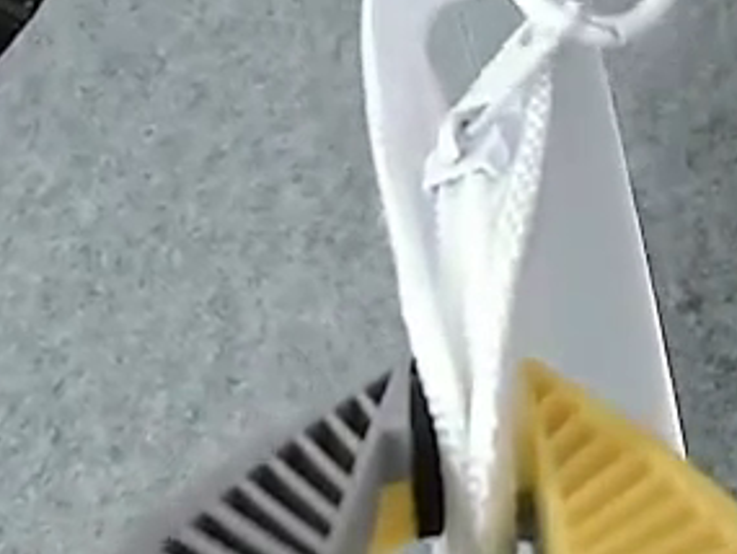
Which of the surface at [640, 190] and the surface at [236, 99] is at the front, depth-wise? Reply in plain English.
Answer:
the surface at [640, 190]
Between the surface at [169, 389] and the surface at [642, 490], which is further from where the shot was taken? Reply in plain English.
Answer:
The surface at [169, 389] sits farther back.
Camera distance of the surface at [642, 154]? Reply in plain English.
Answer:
Close to 15.5 inches.
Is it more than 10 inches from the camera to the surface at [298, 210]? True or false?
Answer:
true
